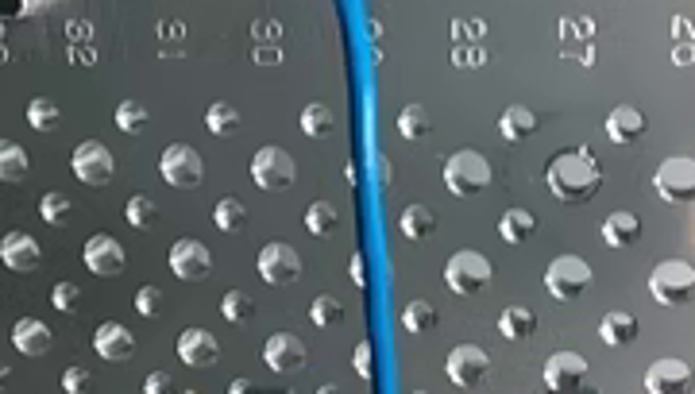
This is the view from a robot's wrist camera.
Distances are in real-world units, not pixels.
The straight-line distance between point (67, 388) and point (596, 222) is 12.5 cm.
The estimated distance from point (322, 372) to point (388, 75) is 6.5 cm.
The scene depth at point (388, 75) is 22.5 cm.
A straight line from point (395, 164) to point (187, 183) would be 4.5 cm long.
Along the camera's viewing axis, point (395, 164) is 22.9 cm out.
Seen from the camera, point (187, 183) lies at a depth of 24.3 cm.
